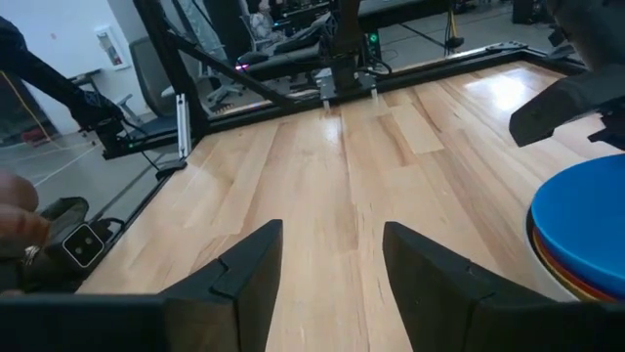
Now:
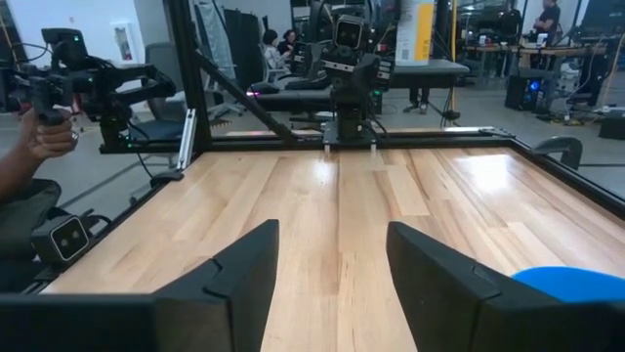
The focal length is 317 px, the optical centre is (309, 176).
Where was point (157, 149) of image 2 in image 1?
[158, 143]
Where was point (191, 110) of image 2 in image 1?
[181, 96]
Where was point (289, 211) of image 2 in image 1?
[296, 175]
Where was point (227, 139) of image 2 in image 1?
[224, 117]
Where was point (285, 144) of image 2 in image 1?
[283, 109]
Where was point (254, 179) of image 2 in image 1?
[256, 151]
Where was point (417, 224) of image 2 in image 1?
[431, 160]
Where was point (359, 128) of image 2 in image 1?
[356, 75]
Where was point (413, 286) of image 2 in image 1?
on the gripper
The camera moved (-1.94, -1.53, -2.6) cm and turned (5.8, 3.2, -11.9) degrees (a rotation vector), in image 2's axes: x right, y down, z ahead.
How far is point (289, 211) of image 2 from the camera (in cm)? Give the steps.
Match in image 1: (296, 175)
Lens distortion: small
Without the rotation = (296, 175) rotated by (-5.8, -3.2, 11.9) degrees = (275, 202)
Disparity in x = 275 - 289 = -14 px
Pixels from centre = 275 - 309 = -34 px
Depth = (focal length * move right - pixels from centre * move ahead) / disparity = (317 * (-1.94) - (-34) * (-2.6)) / (-14) = (-614.98 - 88.4) / (-14) = -703.38 / (-14) = 50.2 cm
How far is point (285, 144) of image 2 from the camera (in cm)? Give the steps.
Match in image 1: (283, 109)
Lens distortion: small
Without the rotation = (283, 109) rotated by (-5.8, -3.2, 11.9) degrees = (277, 136)
Disparity in x = 277 - 285 = -8 px, too small to triangulate
Depth ~ 78.0 cm
